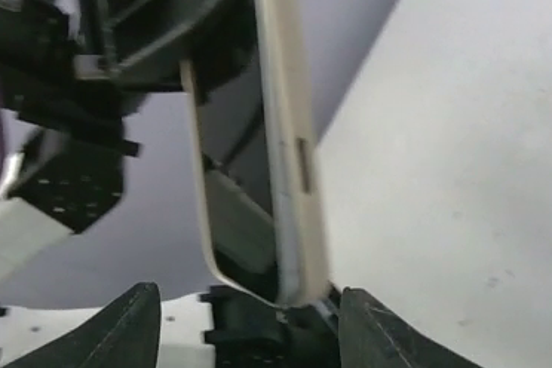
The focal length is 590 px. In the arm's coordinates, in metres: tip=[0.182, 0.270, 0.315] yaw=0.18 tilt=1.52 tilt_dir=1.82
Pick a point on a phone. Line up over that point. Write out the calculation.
Phone: at (245, 77)
Where the gripper would land: right of the image
Gap right in the image ~ -0.008 m
Gap up in the image ~ 0.093 m
Image right, in the arm's axes = (cos(yaw), sin(yaw)) = (cos(0.18), sin(0.18)) = (0.984, 0.179)
Image up, in the arm's axes = (-sin(yaw), cos(yaw)) = (-0.179, 0.984)
Move = gap right * image right + gap up * image up = -0.008 * (0.984, 0.179) + 0.093 * (-0.179, 0.984) = (-0.025, 0.090) m
Goal = tip + move = (0.182, 0.270) + (-0.025, 0.090) = (0.157, 0.360) m
Distance to move = sqrt((-0.025)**2 + 0.090**2) = 0.093 m
Lined up already (within 0.02 m)? 0.093 >= 0.02, so no
